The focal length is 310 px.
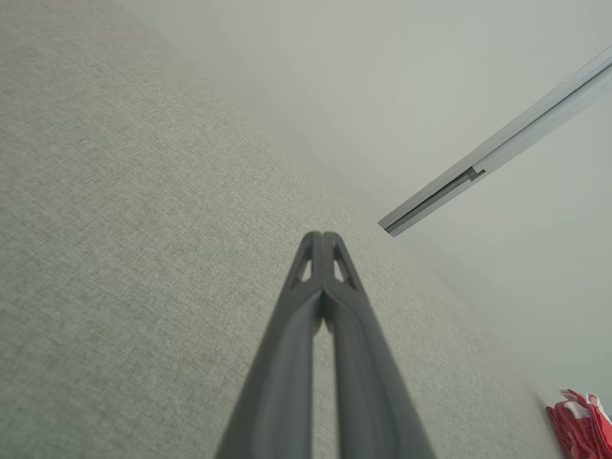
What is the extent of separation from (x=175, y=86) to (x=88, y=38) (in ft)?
0.254

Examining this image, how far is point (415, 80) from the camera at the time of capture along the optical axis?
0.583 metres

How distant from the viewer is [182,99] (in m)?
0.306

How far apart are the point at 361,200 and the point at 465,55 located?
364mm

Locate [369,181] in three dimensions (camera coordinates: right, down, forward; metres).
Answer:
(0.150, -0.114, 0.719)

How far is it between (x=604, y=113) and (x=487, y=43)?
27.5 centimetres

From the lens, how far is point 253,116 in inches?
15.83

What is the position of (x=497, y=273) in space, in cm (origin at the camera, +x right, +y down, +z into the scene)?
(50.2, 11.5, 77.8)

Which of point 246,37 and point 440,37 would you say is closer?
point 440,37

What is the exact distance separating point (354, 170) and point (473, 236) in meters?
0.339

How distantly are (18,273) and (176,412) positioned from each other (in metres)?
0.094

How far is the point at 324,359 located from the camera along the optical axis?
0.719 feet

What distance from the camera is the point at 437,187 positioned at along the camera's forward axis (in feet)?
2.271

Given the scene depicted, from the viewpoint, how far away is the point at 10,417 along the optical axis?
0.385ft

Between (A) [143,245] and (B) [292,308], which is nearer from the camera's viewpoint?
(B) [292,308]

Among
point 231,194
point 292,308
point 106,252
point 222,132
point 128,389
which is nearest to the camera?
point 292,308

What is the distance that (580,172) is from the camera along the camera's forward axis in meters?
0.601

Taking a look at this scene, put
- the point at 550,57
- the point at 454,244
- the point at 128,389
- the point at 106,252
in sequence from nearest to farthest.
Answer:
the point at 128,389
the point at 106,252
the point at 550,57
the point at 454,244

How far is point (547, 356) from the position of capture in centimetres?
89.4

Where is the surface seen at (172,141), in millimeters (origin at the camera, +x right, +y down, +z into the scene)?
(-107, -71, 255)

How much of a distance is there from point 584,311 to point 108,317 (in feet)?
3.529

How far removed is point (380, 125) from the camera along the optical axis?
645mm

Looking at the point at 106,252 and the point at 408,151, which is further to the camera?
the point at 408,151
